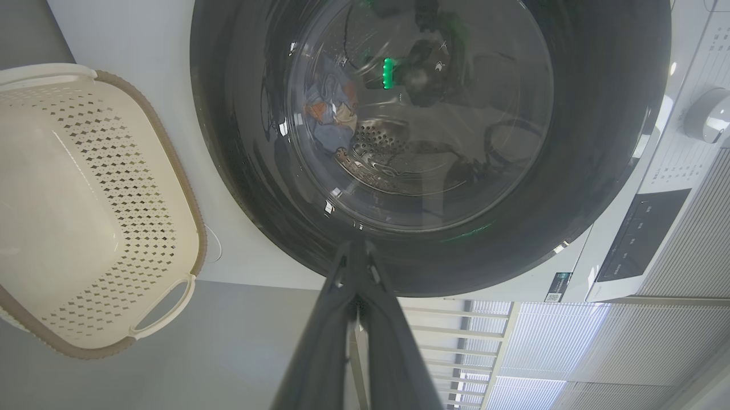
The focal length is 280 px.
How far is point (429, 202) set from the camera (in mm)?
362

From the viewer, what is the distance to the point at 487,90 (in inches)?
11.40

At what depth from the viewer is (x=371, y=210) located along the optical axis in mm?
378
